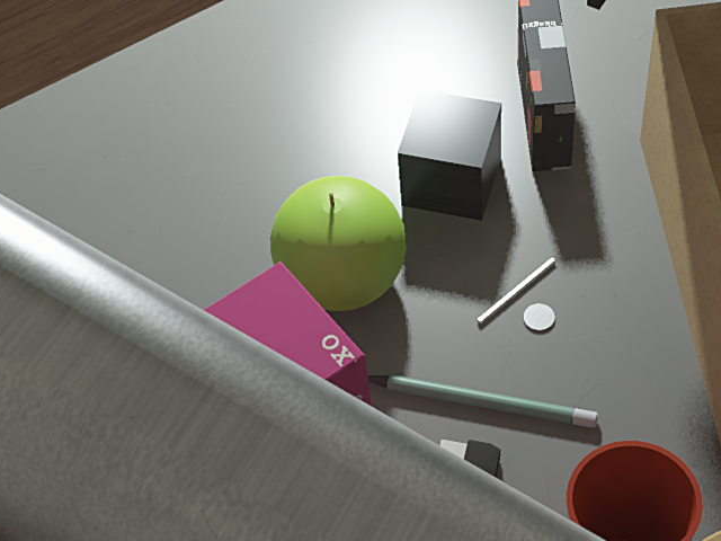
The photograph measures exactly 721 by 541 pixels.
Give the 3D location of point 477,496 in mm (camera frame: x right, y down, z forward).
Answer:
(26, 51, 338)

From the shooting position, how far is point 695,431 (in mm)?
861

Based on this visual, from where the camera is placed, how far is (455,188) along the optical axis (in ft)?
3.082

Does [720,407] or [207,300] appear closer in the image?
[720,407]

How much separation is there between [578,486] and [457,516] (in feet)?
1.432

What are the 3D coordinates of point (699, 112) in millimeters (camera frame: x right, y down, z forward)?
(218, -102, 963)

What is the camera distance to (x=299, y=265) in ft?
2.881

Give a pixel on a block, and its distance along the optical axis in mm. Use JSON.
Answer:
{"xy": [450, 154], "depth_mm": 922}

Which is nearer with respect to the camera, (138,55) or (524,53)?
(524,53)

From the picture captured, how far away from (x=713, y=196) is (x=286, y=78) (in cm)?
35.0

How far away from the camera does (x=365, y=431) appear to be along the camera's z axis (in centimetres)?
34.2

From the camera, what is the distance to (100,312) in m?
0.341

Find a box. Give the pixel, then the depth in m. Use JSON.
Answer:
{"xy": [545, 85], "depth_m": 0.934}

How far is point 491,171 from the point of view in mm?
958

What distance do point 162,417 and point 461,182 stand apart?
2.027 ft

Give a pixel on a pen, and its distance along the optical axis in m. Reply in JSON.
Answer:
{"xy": [487, 400], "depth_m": 0.873}

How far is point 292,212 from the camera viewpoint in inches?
34.86

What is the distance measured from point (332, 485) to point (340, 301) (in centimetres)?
56.1

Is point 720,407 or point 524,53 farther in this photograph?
point 524,53

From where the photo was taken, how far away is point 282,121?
1.019m
